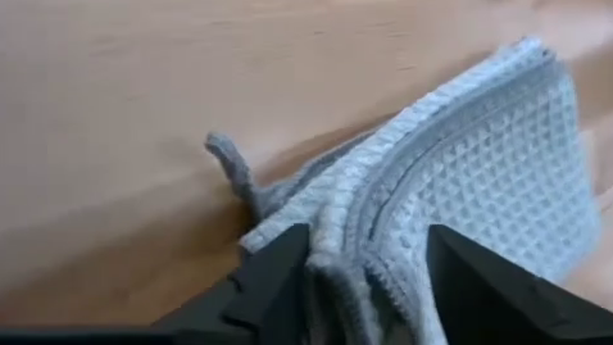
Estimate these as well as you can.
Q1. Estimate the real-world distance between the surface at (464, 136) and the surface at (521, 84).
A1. About 4.6 cm.

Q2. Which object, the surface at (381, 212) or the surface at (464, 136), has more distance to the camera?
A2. The surface at (464, 136).

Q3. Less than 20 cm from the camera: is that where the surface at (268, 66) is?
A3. Yes.

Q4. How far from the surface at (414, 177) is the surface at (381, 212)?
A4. About 2.4 cm.

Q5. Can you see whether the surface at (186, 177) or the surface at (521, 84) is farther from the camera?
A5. The surface at (521, 84).

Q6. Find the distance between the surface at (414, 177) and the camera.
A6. About 14.5 cm.

